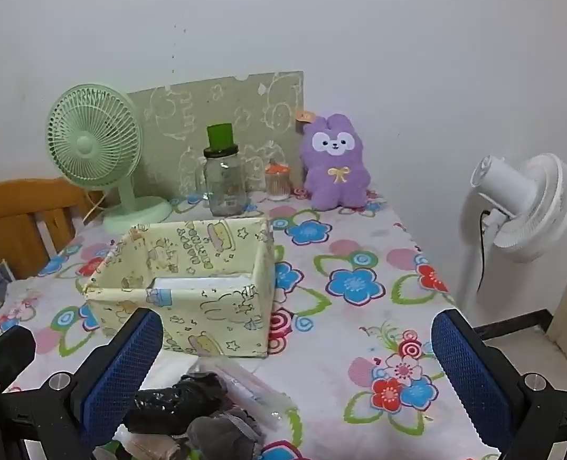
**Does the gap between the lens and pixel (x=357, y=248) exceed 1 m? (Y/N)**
N.

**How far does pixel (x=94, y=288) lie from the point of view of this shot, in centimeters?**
29.9 cm.

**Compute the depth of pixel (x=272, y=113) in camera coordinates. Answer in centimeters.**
72.2 cm.

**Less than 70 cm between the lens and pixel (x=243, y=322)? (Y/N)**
Y.

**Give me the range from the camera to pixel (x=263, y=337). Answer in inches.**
12.5 in.

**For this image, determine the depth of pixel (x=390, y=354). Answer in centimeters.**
31.9 cm.

